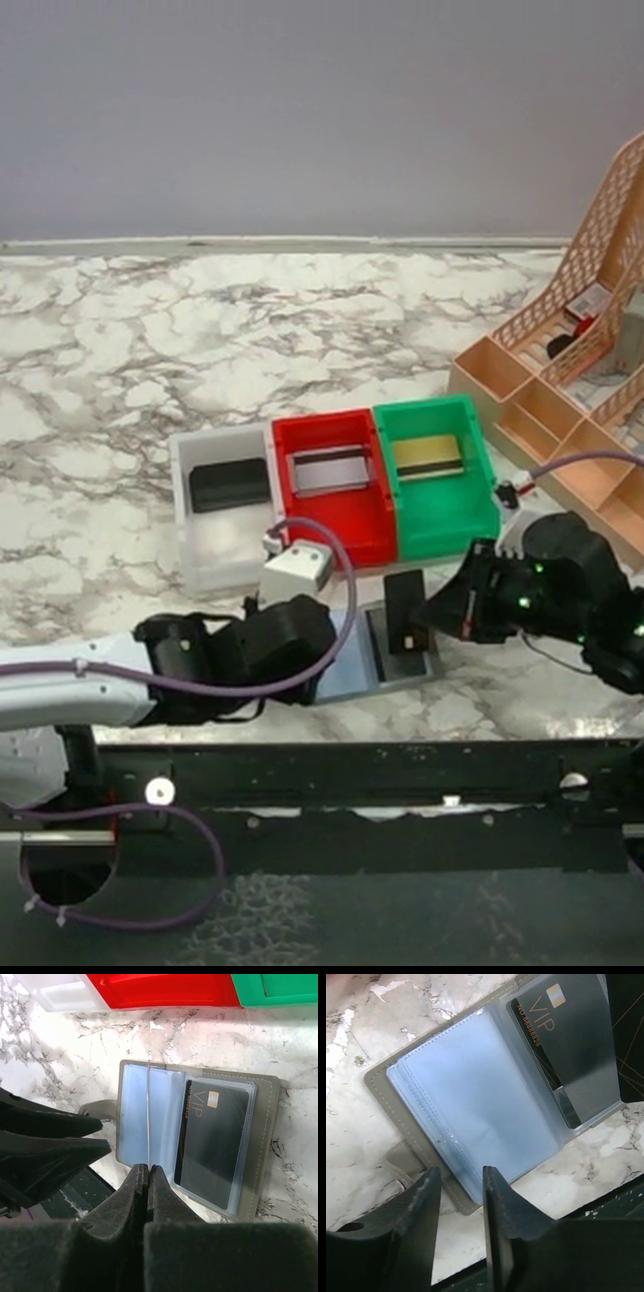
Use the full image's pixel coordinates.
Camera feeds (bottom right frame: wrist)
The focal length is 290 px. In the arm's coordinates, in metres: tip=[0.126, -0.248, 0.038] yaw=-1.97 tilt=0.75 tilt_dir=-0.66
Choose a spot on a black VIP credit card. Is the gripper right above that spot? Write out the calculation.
Black VIP credit card: pixel (564, 1047)
Spot straight below the gripper: (456, 1164)
Error right in the image: about 0.064 m
Error up in the image: about 0.067 m
Image right, in the arm's axes = (cos(yaw), sin(yaw)) = (cos(-1.97), sin(-1.97)) = (-0.389, -0.921)
Image up, in the arm's axes = (-sin(yaw), cos(yaw)) = (0.921, -0.389)
Move = error right * image right + error up * image up = 0.064 * (-0.389, -0.921) + 0.067 * (0.921, -0.389) = (0.037, -0.085) m
Target = tip + move = (0.126, -0.248) + (0.037, -0.085) = (0.163, -0.333) m
Length of the move = sqrt(0.037^2 + (-0.085)^2) = 0.093 m
Lined up (within 0.02 m)? 0.093 >= 0.02, so no
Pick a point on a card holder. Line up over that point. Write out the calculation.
Card holder: pixel (477, 1107)
Spot straight below the gripper: (456, 1164)
Error right in the image: about 0.012 m
Error up in the image: about 0.033 m
Image right, in the arm's axes = (cos(yaw), sin(yaw)) = (cos(-1.97), sin(-1.97)) = (-0.389, -0.921)
Image up, in the arm's axes = (-sin(yaw), cos(yaw)) = (0.921, -0.389)
Move = error right * image right + error up * image up = 0.012 * (-0.389, -0.921) + 0.033 * (0.921, -0.389) = (0.026, -0.024) m
Target = tip + move = (0.126, -0.248) + (0.026, -0.024) = (0.152, -0.272) m
Length of the move = sqrt(0.026^2 + (-0.024)^2) = 0.035 m
Lined up already (within 0.02 m)? 0.035 >= 0.02, so no
